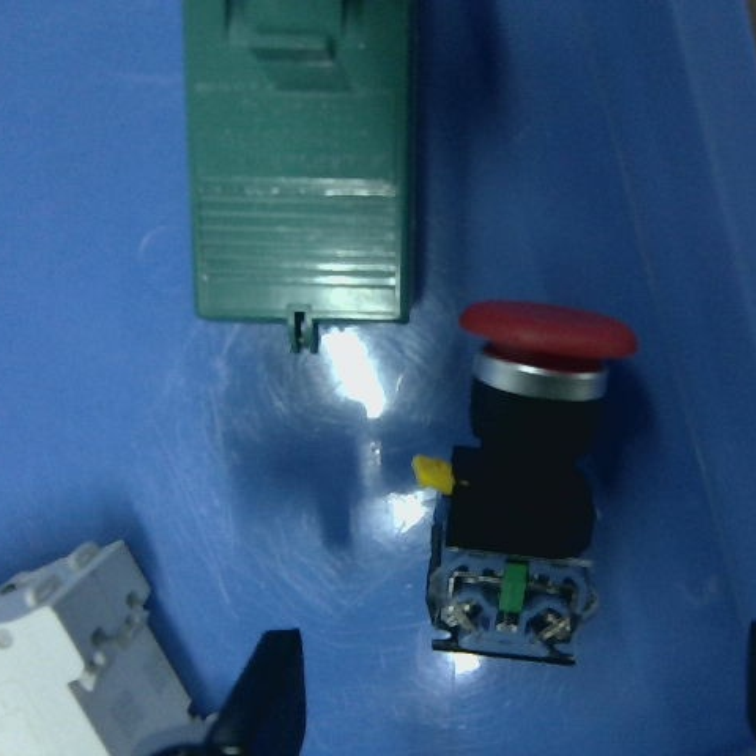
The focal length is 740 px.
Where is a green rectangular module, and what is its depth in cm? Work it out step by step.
Pixel: (298, 87)
Opposite edges: (191, 174), (410, 174)
Size in pixels = 410 - 191 = 219 px
True size ≈ 3.9 cm
Depth = focal length × true size / size in pixels = 740 × 3.9 / 219 = 13.2 cm
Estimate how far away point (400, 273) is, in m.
0.136
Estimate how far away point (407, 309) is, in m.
0.139
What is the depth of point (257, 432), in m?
0.173
